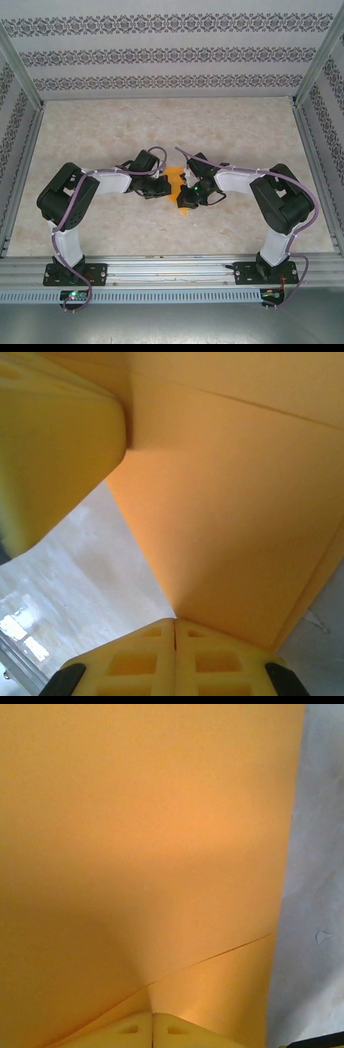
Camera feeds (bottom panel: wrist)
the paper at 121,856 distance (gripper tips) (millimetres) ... 50
